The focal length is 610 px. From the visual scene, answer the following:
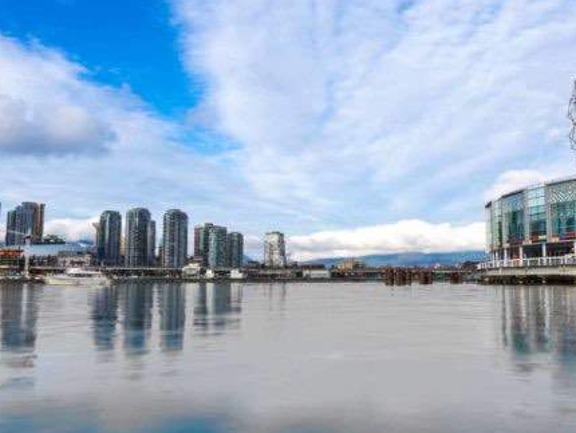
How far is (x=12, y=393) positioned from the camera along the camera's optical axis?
970 cm

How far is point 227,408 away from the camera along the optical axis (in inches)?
330

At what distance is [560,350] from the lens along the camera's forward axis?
44.0ft

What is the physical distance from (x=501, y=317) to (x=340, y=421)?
62.5 feet

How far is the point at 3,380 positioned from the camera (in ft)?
35.9

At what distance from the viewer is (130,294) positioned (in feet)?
224

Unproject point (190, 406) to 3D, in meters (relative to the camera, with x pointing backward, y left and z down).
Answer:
(-8.52, 1.34, 2.69)

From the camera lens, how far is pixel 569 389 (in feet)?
29.6

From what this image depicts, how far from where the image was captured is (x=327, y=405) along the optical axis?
8.47 meters

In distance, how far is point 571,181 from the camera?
2885 inches

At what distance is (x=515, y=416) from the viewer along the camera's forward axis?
24.2ft

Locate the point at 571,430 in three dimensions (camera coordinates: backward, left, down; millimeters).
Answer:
(-6621, -3228, 2446)

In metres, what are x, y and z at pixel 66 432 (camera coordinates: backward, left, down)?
(-7.26, 2.60, 2.57)
